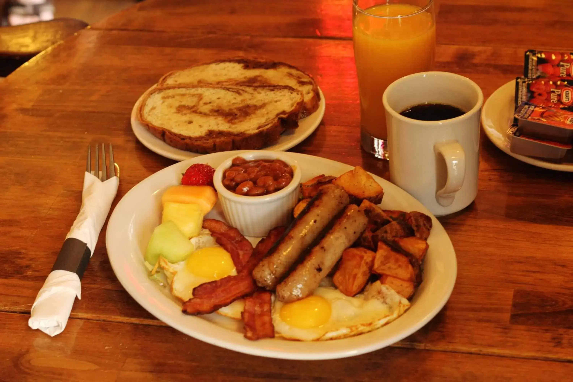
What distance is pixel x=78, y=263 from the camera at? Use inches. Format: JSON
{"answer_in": 29.6}
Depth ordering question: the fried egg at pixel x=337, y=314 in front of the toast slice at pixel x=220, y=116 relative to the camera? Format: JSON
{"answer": true}
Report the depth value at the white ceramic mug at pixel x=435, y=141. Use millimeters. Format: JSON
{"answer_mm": 739}
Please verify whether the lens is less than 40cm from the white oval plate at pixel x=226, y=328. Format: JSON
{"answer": false}
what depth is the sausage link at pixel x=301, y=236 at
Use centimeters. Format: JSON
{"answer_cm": 69.7}
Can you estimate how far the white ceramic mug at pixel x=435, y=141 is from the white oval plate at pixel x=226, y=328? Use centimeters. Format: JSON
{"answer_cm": 23.2}
